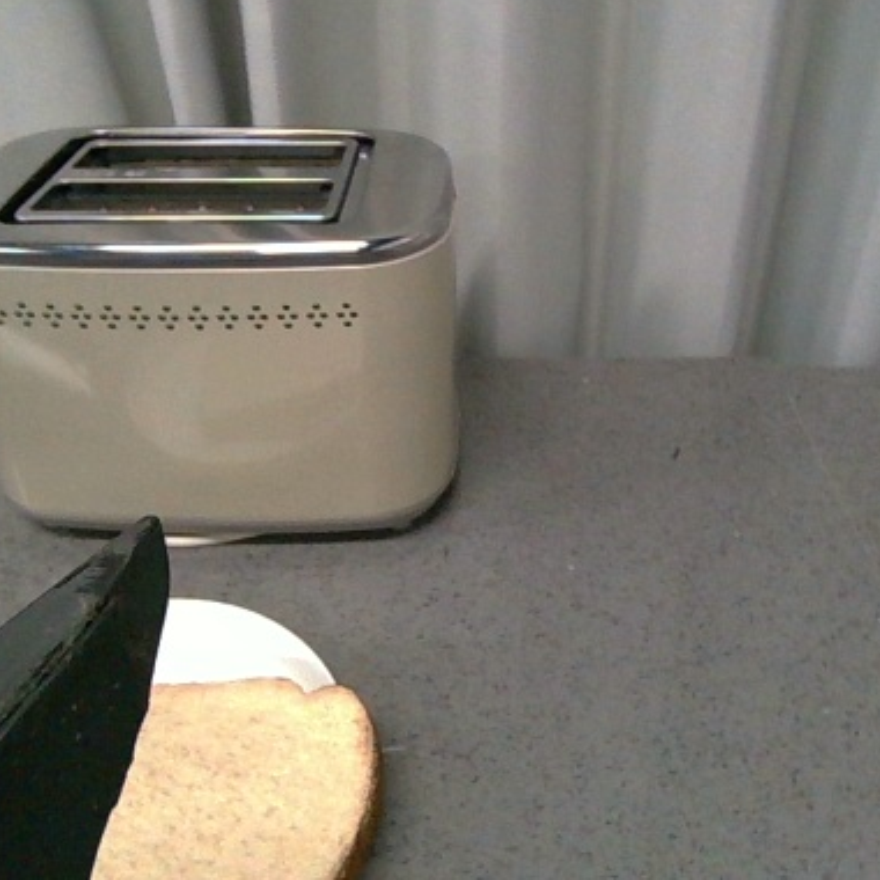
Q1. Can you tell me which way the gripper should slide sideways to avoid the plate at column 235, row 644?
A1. right

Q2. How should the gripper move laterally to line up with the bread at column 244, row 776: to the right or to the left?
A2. left

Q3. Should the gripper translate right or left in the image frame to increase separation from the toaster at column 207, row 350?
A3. right

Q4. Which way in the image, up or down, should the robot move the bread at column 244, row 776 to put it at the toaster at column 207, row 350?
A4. up

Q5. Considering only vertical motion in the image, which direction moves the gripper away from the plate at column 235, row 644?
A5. up

